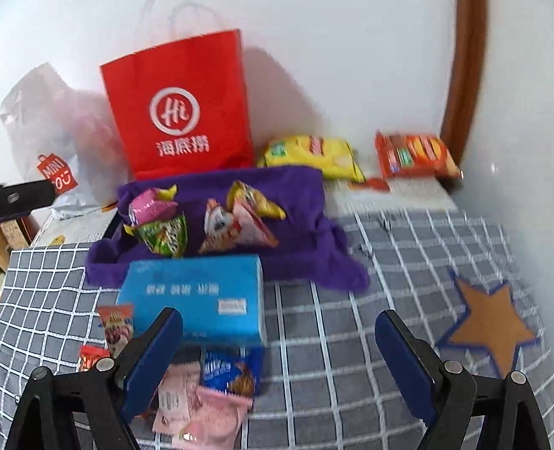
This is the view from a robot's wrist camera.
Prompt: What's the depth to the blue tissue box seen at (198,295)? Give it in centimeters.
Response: 23 centimetres

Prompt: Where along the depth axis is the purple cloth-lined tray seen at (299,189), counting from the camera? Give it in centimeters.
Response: 41 centimetres

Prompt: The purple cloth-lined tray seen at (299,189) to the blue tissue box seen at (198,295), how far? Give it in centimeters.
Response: 24 centimetres

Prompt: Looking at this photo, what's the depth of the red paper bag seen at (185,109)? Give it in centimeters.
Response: 37 centimetres

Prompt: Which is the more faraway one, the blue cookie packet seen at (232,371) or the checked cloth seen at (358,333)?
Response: the checked cloth

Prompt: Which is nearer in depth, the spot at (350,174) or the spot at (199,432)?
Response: the spot at (199,432)

